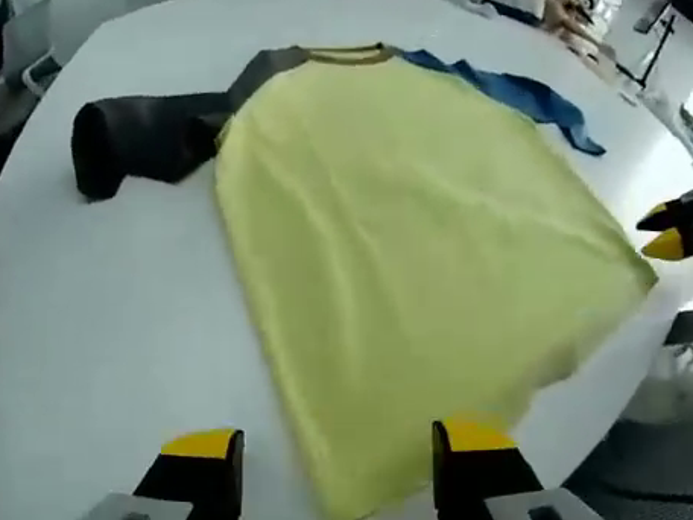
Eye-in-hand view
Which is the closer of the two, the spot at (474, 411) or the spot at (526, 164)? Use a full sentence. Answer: From the camera's viewpoint, the closer of the spot at (474, 411) and the spot at (526, 164) is the spot at (474, 411).
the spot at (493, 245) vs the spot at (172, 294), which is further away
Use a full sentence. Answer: Of the spot at (493, 245) and the spot at (172, 294), the camera is farther from the spot at (493, 245).
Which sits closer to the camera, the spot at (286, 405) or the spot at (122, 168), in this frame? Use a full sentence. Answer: Comparing the spot at (286, 405) with the spot at (122, 168), the nearer to the camera is the spot at (286, 405).
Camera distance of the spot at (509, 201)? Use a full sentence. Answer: From where the picture was taken, the spot at (509, 201) is about 23.8 cm away.
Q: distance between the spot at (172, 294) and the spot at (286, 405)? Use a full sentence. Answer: The 3D distance between the spot at (172, 294) and the spot at (286, 405) comes to 8.8 cm.
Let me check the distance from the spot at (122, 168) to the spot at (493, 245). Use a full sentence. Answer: The distance separating the spot at (122, 168) and the spot at (493, 245) is roughly 27.6 cm.
